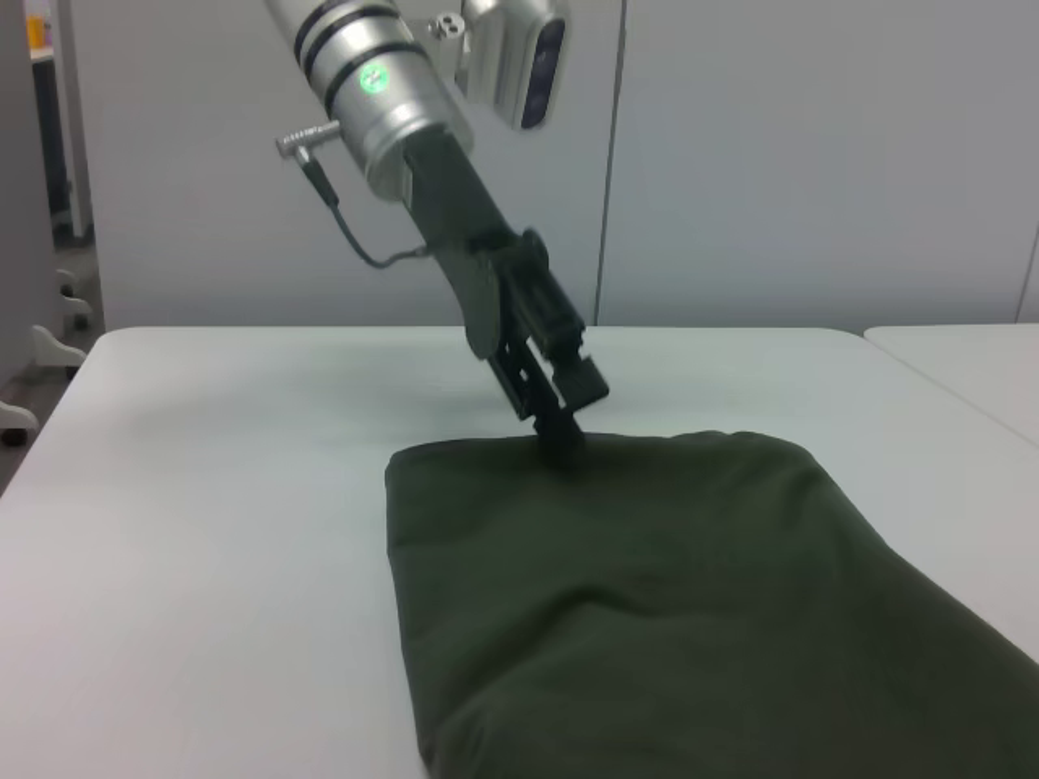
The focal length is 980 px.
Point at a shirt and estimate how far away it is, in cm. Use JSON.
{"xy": [682, 602], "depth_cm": 41.2}
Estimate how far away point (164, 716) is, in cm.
34.3
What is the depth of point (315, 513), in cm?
48.3
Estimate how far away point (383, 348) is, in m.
0.715
